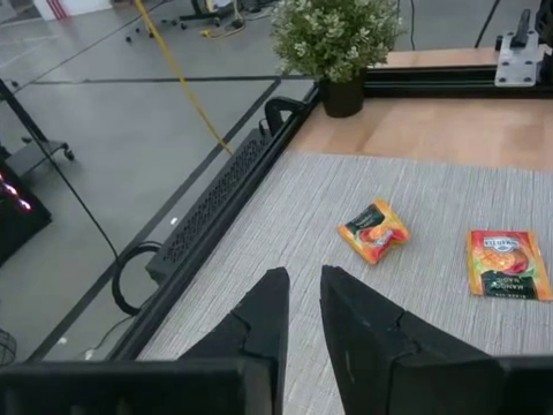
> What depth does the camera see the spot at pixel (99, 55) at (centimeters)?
455.6 cm
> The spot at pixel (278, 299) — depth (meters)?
0.081 m
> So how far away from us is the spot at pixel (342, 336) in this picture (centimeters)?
8.3 cm
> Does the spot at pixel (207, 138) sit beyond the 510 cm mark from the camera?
no
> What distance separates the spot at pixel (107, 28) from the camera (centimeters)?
520.7 cm
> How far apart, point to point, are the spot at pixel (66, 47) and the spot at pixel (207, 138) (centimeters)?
382.4 cm
